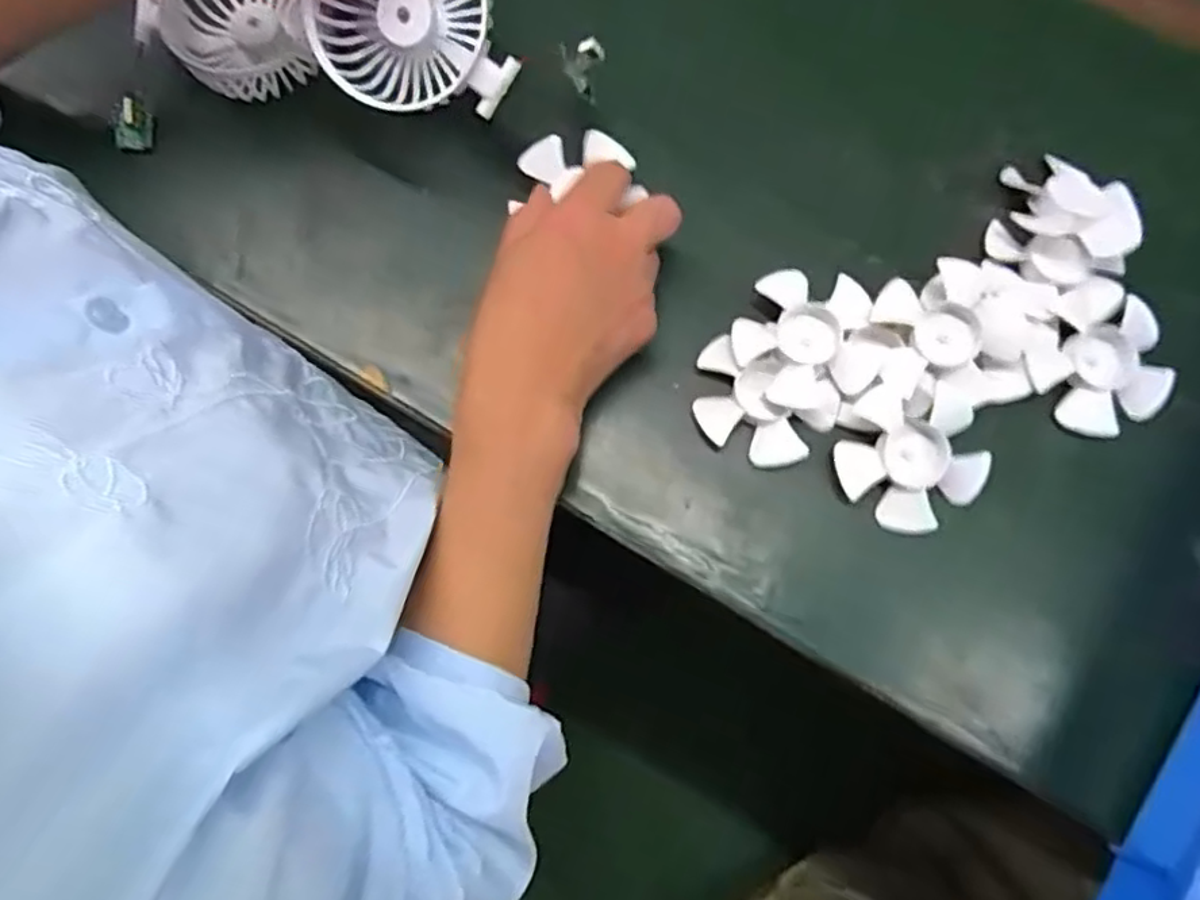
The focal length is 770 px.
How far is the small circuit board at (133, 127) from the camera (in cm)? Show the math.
Edge pixels: (133, 93), (133, 153)
Real size ≈ 3.3 cm
Size in pixels = 153 - 93 = 60 px
Depth = focal length · real size / size in pixels = 770 · 3.3 / 60 = 42.4 cm
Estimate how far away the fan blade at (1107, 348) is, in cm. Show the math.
Edge pixels: (1107, 278), (1107, 438)
Real size ≈ 8.0 cm
Size in pixels = 438 - 278 = 160 px
Depth = focal length · real size / size in pixels = 770 · 8.0 / 160 = 38.5 cm
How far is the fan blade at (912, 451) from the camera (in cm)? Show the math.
Edge pixels: (851, 406), (976, 498)
Real size ≈ 7.6 cm
Size in pixels = √((976 - 851)² + (498 - 406)²) = 155 px
Depth = focal length · real size / size in pixels = 770 · 7.6 / 155 = 37.8 cm
